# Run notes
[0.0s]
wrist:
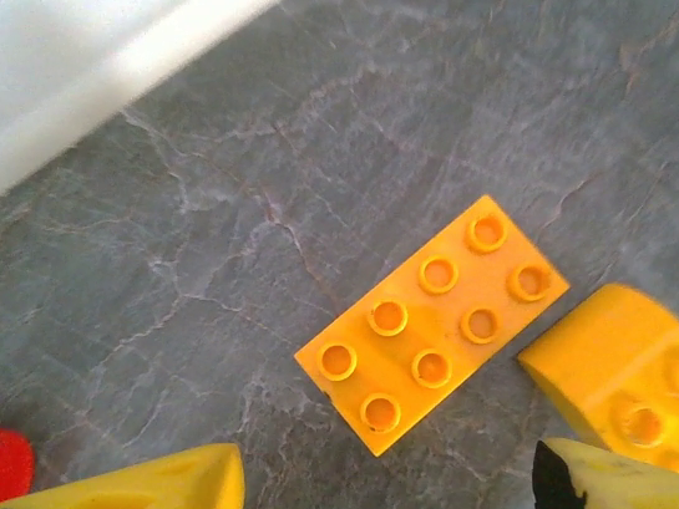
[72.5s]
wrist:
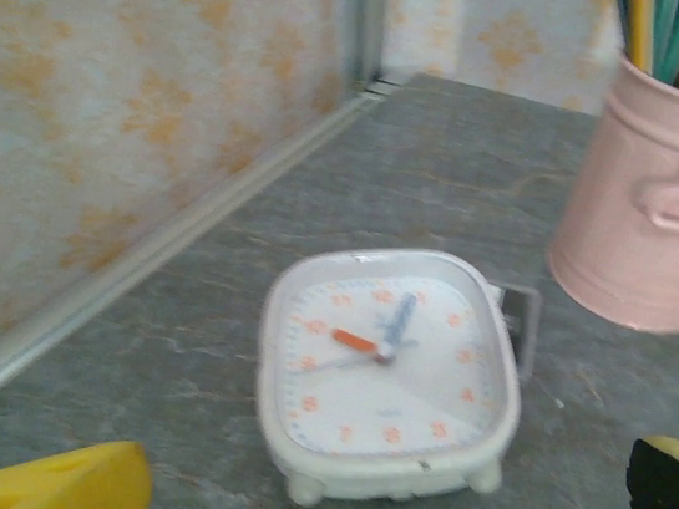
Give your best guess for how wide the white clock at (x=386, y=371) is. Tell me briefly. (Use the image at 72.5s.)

About 90 millimeters across.

